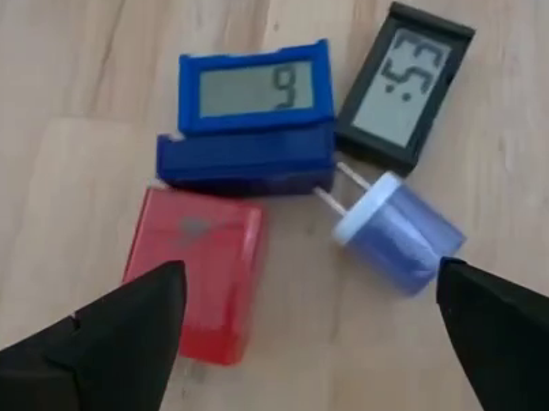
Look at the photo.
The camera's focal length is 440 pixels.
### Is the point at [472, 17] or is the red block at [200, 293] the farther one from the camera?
the point at [472, 17]

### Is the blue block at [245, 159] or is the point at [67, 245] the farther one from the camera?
the point at [67, 245]

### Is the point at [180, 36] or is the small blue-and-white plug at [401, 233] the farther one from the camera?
the point at [180, 36]

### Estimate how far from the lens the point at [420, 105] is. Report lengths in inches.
6.6 inches

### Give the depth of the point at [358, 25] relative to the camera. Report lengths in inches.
7.5 inches

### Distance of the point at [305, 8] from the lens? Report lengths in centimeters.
19.7 centimeters

